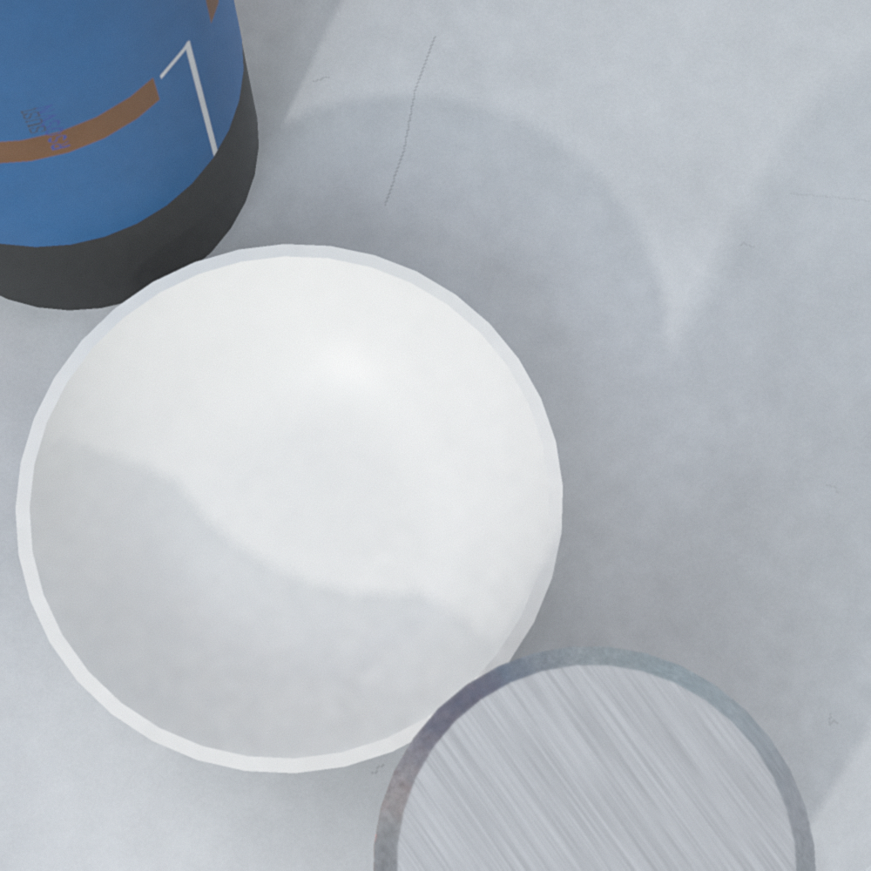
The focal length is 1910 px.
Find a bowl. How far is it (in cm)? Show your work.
Position in the image: (288, 507)
Edges: (75, 677), (498, 333)
Size in the image = √((498 - 75)² + (677 - 333)²) = 545 px
Physical size ≈ 11.8 cm
Depth = focal length · physical size / size in the image = 1910 · 11.8 / 545 = 41.4 cm
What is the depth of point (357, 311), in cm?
44.0
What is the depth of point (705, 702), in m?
0.323
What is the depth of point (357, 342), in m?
0.444
